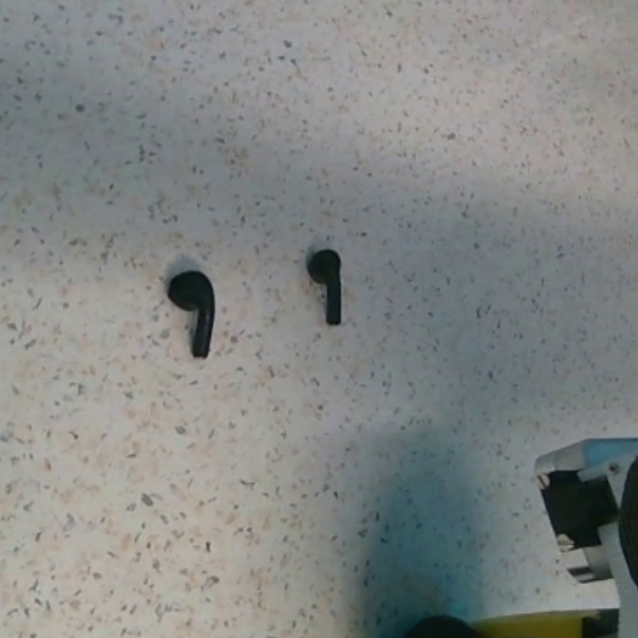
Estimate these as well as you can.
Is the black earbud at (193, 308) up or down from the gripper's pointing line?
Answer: Move the gripper down.
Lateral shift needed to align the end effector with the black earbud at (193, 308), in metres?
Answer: 0.039 metres to the left, roughly.
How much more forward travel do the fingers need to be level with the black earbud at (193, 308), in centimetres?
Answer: About 14.9 centimetres along the axis.
